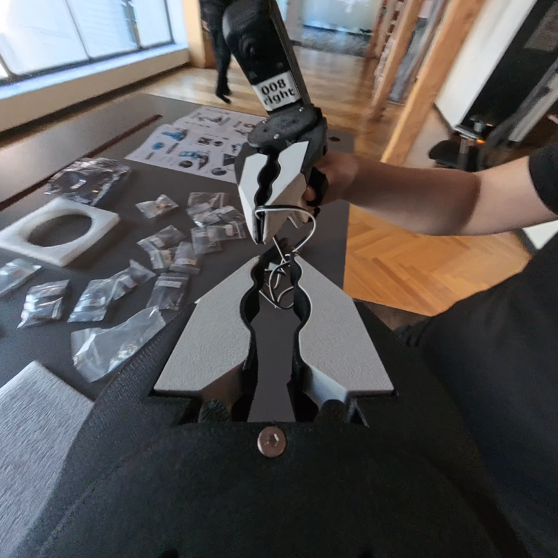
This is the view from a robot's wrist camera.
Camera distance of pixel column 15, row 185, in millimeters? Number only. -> 436
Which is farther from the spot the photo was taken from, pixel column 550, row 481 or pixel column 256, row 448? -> pixel column 550, row 481
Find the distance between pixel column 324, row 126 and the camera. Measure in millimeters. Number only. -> 211
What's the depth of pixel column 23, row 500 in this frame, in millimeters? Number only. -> 187
